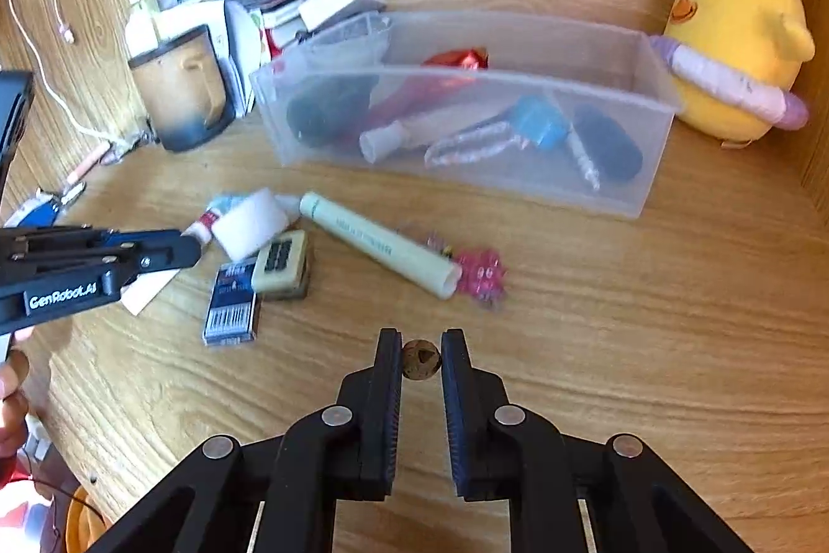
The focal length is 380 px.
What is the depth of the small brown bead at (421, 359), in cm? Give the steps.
Physical size ≈ 1.3 cm
Edge pixels: (421, 339), (421, 380)
Size in pixels = 380 - 339 = 41 px
Depth = focal length * physical size / size in pixels = 380 * 1.3 / 41 = 12.0 cm
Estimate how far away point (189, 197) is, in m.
0.272
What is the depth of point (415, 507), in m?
0.111
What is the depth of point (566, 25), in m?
0.260
